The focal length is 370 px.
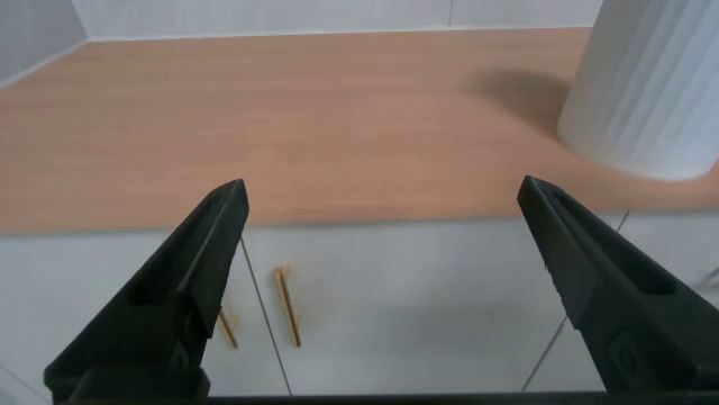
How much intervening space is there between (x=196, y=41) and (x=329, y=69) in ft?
1.145

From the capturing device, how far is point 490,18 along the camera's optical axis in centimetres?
78.0

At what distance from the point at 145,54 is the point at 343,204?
1.992ft

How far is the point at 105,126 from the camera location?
0.475 m

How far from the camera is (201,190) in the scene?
14.38 inches

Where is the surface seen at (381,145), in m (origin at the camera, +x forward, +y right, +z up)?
(0.423, 0.026, 0.071)

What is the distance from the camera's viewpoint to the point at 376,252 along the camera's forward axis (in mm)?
367

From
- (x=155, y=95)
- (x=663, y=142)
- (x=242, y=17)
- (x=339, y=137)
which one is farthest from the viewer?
(x=242, y=17)

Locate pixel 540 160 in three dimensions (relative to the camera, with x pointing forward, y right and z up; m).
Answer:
(0.394, 0.198, 0.051)

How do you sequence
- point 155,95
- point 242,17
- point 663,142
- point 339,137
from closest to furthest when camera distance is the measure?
point 663,142 < point 339,137 < point 155,95 < point 242,17

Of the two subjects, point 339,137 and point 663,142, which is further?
point 339,137

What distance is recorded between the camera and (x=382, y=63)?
62.9 centimetres

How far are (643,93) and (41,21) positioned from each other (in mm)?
943

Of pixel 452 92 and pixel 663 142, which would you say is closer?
pixel 663 142

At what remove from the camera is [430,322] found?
0.473 metres

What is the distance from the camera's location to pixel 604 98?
0.341 metres

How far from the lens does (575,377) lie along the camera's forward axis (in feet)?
2.174

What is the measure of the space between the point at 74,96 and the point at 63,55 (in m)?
0.247

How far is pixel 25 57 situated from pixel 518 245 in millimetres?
860

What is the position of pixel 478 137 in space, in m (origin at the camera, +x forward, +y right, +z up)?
(0.432, 0.142, 0.082)

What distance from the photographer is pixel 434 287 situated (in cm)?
41.7

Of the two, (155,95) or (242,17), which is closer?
(155,95)

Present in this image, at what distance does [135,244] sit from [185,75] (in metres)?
0.378
